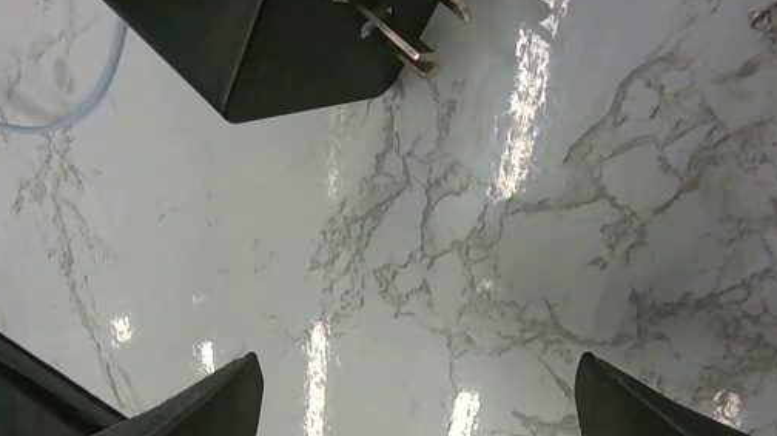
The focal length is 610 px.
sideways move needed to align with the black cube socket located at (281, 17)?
Left by 2.4 centimetres.
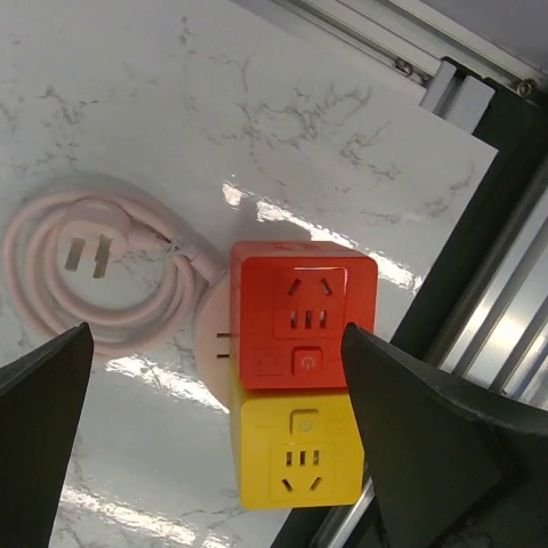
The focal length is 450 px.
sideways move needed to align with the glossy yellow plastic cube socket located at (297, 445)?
Right by 3.7 centimetres.
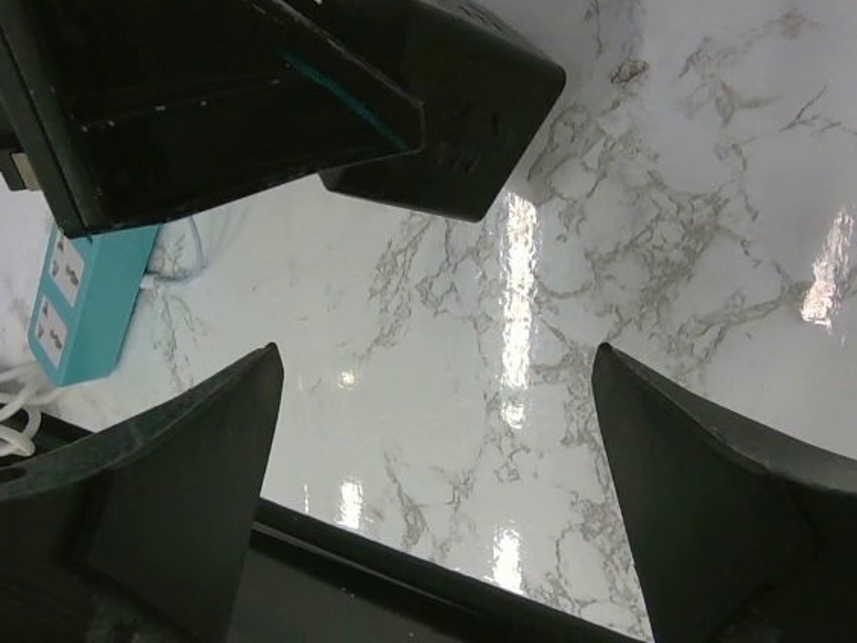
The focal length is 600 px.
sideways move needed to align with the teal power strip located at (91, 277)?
Left by 19.0 centimetres.
